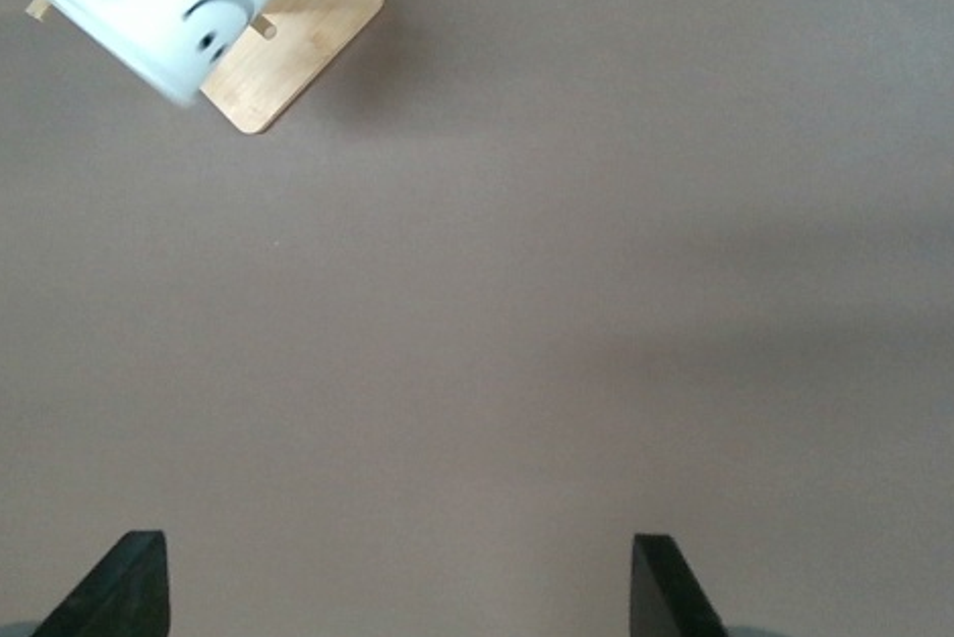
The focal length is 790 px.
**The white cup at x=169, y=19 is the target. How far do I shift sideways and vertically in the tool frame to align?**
11 centimetres to the left / 16 centimetres up

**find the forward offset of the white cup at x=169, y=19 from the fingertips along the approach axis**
20 centimetres

